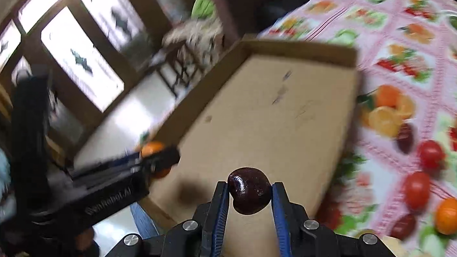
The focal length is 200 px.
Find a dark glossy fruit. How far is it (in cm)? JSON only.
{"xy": [249, 185], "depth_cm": 11.1}
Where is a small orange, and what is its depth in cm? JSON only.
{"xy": [387, 95], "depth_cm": 20.8}
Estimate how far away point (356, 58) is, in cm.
22.6
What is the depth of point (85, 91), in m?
2.026
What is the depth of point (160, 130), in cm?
24.6
